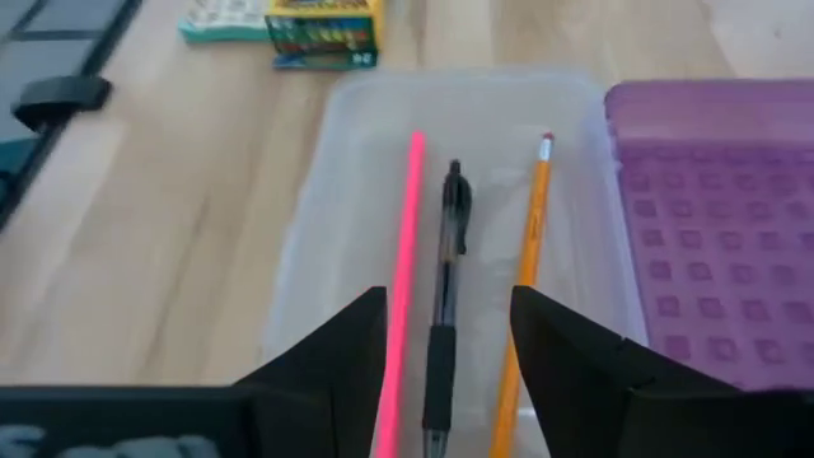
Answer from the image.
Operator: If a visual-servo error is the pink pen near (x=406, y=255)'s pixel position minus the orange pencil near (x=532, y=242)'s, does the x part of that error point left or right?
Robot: left
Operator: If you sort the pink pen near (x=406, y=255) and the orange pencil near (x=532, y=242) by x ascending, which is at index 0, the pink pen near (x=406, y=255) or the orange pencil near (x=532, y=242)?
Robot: the pink pen
